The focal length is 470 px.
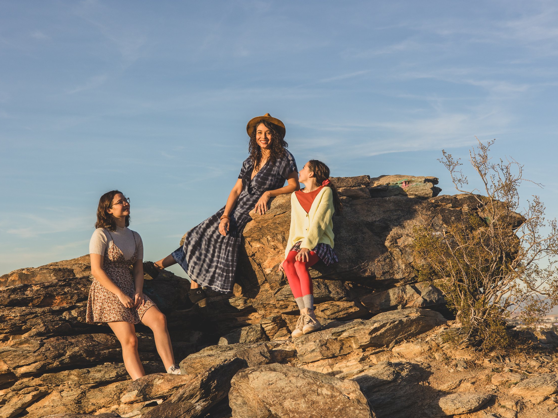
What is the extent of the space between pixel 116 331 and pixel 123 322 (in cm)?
20

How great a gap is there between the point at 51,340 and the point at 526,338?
843cm

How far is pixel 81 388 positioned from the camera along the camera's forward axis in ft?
26.3

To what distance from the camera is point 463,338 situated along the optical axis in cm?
800

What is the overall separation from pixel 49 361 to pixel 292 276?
4.38 m

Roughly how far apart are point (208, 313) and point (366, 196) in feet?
14.4

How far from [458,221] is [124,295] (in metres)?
6.93

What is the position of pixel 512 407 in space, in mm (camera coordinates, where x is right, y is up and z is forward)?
(3290, -2796, 6711)

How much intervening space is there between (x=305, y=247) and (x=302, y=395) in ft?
9.22

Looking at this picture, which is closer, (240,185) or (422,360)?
(422,360)

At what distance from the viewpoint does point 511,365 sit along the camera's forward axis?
7762mm

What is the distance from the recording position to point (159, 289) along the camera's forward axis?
32.6ft

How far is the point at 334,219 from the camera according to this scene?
9.81 metres

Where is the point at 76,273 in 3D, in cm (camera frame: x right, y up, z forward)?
(-426, -137, 997)

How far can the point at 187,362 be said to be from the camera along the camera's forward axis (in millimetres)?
7823

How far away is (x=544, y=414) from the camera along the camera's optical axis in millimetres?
6640

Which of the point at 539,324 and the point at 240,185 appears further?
the point at 240,185

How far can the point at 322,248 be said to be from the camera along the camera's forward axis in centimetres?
849

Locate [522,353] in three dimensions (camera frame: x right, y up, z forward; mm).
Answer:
(4143, -2465, 8097)

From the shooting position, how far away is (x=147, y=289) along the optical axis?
9.57 m
